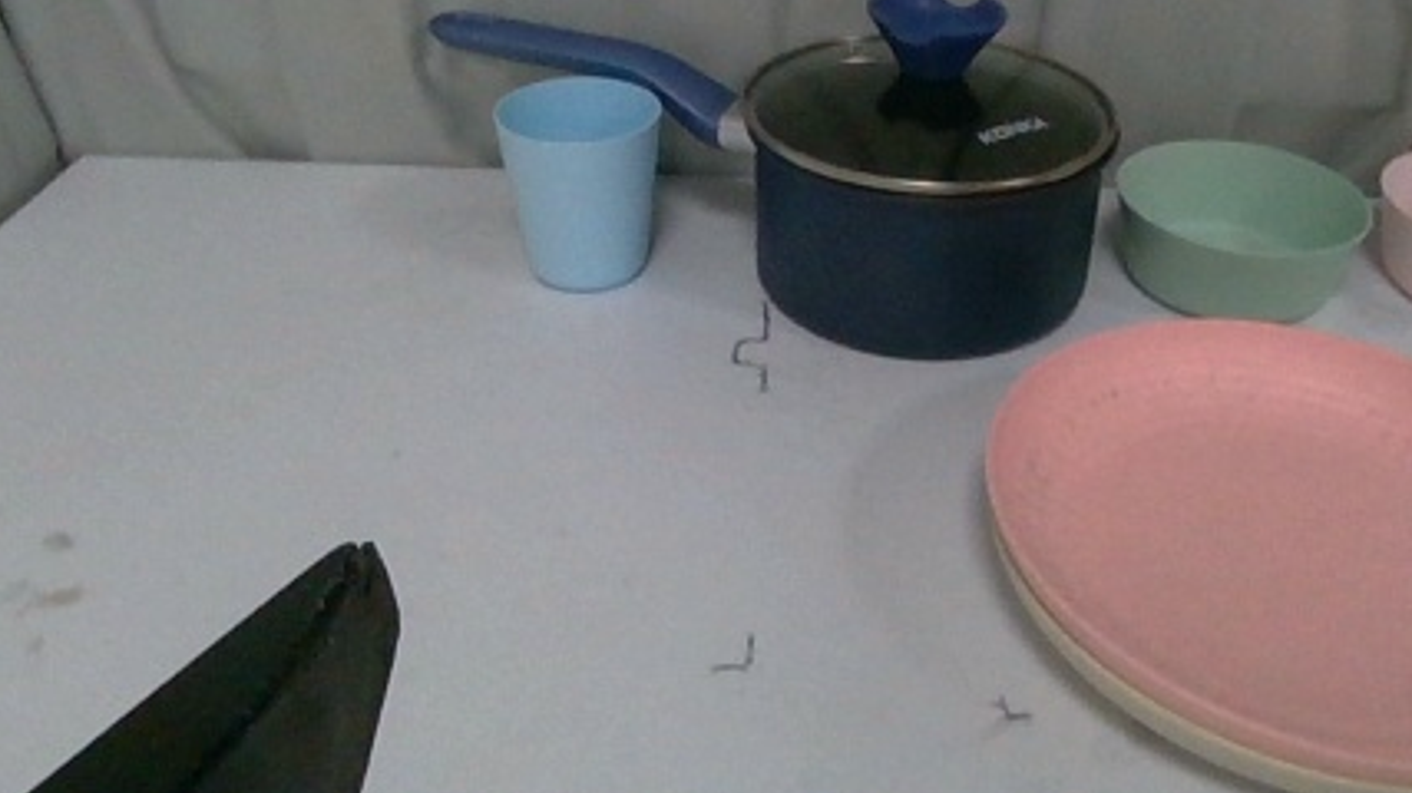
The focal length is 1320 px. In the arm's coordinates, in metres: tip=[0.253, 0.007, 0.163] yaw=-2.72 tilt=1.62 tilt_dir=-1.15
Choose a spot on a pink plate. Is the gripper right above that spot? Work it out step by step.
Pink plate: pixel (1251, 510)
Spot straight below the gripper: below the picture
Offset right in the picture ≈ 0.172 m
Offset up in the picture ≈ 0.311 m
Picture right, in the arm's axes = (cos(yaw), sin(yaw)) = (cos(-2.72), sin(-2.72)) = (-0.912, -0.409)
Picture up, in the arm's axes = (-sin(yaw), cos(yaw)) = (0.409, -0.912)
Move = offset right * picture right + offset up * picture up = 0.172 * (-0.912, -0.409) + 0.311 * (0.409, -0.912) = (-0.030, -0.354) m
New position = tip + move = (0.253, 0.007) + (-0.030, -0.354) = (0.223, -0.347) m
Distance to move = sqrt((-0.030)^2 + (-0.354)^2) = 0.355 m
Lined up (within 0.02 m)? 0.355 >= 0.02, so no
